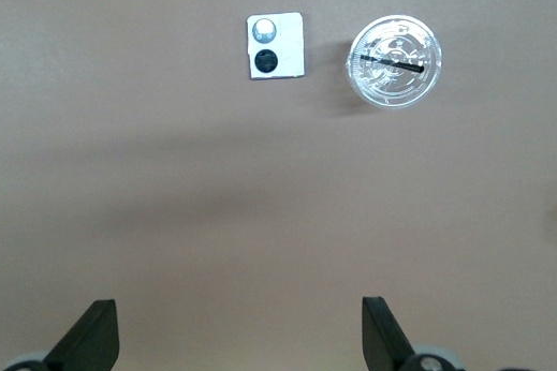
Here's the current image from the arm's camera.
- the phone grip opening: 0.076 m.
- the phone depth from viewpoint: 0.569 m.
